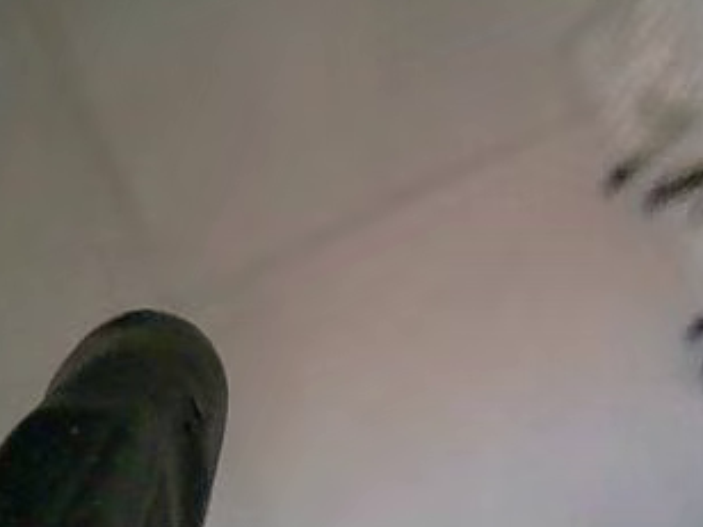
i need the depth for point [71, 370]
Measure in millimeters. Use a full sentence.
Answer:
The range from the camera to point [71, 370] is 88 millimeters.
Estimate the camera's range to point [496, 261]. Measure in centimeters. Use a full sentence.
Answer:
The distance between the lens and point [496, 261] is 64.6 centimeters.
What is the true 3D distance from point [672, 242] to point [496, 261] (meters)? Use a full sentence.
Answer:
A string stretched from point [672, 242] to point [496, 261] would measure 0.122 meters.
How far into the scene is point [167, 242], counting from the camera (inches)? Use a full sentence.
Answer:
Point [167, 242] is at a depth of 28.4 inches.
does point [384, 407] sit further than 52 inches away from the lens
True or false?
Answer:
False
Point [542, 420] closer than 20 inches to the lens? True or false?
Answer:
False
